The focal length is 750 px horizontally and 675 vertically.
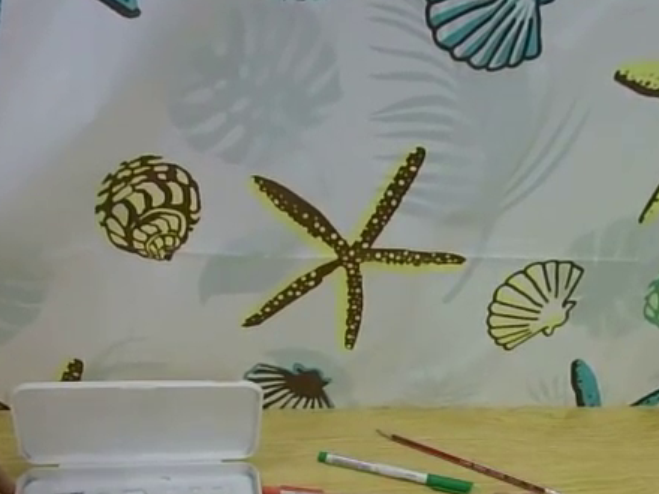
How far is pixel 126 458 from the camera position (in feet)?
1.99

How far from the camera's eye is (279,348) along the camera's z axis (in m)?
0.69

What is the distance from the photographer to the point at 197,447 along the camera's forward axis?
619mm

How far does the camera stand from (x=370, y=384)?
72.9 centimetres

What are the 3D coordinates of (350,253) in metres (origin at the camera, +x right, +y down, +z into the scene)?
(0.017, 0.008, 0.650)

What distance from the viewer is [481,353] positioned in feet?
2.40

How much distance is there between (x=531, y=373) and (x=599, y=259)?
0.15 meters

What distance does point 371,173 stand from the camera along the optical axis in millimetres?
618

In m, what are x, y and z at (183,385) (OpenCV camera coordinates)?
(-0.119, 0.125, 0.596)

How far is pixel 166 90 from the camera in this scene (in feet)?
1.82

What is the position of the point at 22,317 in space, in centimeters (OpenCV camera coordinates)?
(-26.4, 6.7, 62.9)

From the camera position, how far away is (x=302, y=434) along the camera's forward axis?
69.4 centimetres

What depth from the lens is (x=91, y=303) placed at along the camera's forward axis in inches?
24.98
